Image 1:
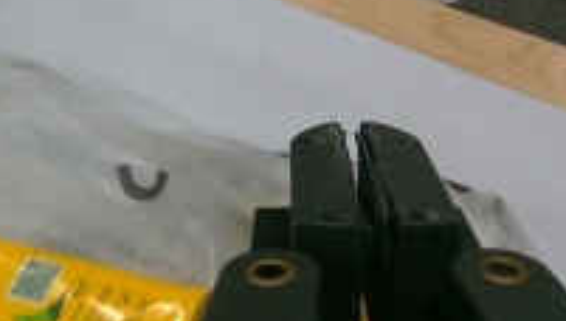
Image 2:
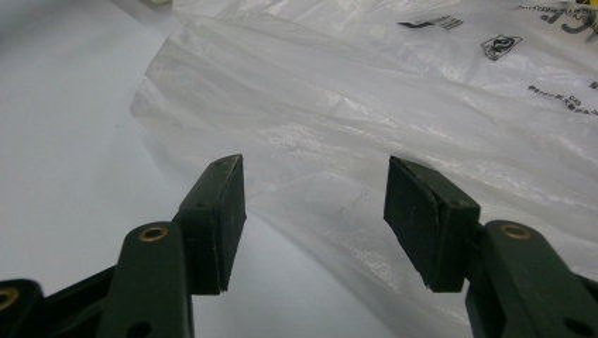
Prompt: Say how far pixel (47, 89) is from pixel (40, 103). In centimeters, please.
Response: 1.7 cm

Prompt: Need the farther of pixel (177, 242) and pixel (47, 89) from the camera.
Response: Pixel (47, 89)

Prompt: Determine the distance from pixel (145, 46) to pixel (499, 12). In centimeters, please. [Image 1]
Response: 112.7 cm

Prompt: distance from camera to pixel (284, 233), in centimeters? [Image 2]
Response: 14.5 cm

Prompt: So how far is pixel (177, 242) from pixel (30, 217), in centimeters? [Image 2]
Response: 18.0 cm

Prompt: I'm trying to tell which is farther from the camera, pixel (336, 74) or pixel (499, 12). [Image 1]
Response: Pixel (499, 12)

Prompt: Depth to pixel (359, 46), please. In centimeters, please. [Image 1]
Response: 31.9 cm

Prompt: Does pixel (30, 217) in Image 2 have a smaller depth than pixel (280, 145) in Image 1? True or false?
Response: True

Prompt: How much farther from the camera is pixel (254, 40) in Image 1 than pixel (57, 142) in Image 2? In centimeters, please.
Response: 11.2 cm

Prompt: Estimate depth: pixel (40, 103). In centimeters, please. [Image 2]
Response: 24.9 cm

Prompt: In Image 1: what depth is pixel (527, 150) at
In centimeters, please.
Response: 26.8 cm

